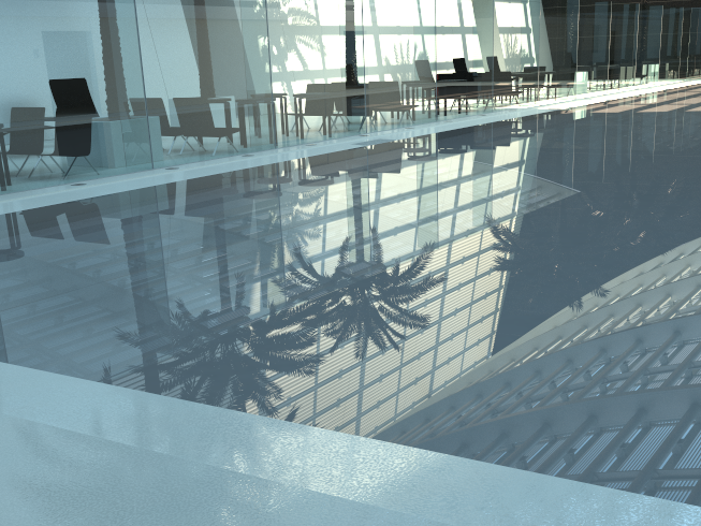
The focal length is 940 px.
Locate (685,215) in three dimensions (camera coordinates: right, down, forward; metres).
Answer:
(3.08, -0.43, 8.63)

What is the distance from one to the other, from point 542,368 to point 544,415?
637 mm

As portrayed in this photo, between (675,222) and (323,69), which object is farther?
(323,69)

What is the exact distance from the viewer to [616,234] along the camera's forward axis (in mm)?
7866

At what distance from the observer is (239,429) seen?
155 inches

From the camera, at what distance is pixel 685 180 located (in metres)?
10.8

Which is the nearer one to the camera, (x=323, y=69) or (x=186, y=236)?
(x=186, y=236)

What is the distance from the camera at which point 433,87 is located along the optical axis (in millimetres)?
20164

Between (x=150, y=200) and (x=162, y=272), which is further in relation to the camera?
(x=150, y=200)

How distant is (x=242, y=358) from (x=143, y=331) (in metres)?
0.88

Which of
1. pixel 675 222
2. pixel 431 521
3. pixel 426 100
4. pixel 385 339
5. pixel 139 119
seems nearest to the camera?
pixel 431 521

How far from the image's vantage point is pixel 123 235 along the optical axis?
28.5 feet

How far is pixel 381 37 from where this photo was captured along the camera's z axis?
18.3 metres

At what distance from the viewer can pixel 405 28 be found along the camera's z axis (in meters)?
19.0

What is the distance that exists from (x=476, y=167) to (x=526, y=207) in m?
3.39

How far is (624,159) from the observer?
513 inches

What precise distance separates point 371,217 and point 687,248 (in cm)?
310

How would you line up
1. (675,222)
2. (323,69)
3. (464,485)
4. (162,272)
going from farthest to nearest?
1. (323,69)
2. (675,222)
3. (162,272)
4. (464,485)

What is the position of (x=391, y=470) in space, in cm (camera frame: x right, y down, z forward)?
(15, 78, 347)

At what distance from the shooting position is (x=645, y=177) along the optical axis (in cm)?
1117

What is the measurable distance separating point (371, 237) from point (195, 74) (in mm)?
6872

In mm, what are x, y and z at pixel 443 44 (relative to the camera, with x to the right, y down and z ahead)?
(1979, -4549, 20389)

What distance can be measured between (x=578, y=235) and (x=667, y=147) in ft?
23.6
